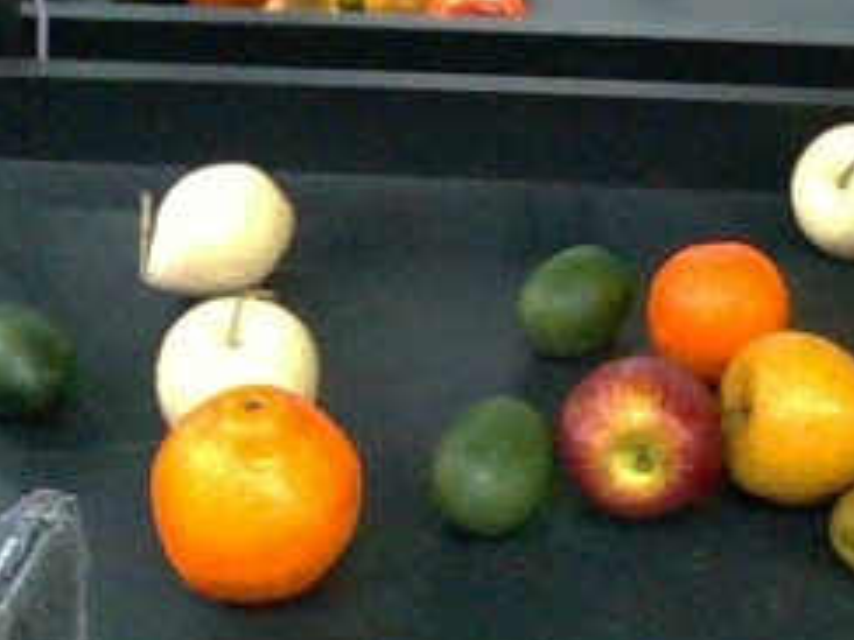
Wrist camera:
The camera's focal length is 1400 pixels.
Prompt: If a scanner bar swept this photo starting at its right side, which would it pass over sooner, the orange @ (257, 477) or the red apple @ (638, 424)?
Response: the red apple

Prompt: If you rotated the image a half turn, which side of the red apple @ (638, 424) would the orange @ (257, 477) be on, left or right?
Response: right

